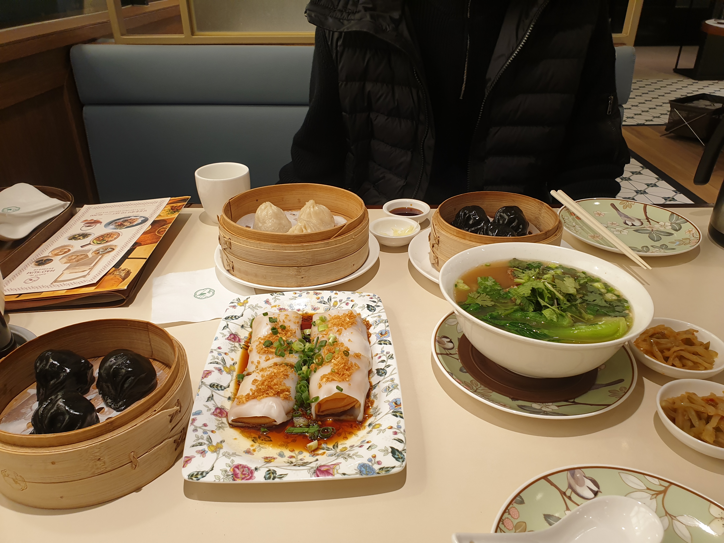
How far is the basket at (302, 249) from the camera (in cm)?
75.0
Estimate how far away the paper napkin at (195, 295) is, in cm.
69.1
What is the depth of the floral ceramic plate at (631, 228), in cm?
82.8
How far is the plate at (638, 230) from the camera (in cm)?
82.8
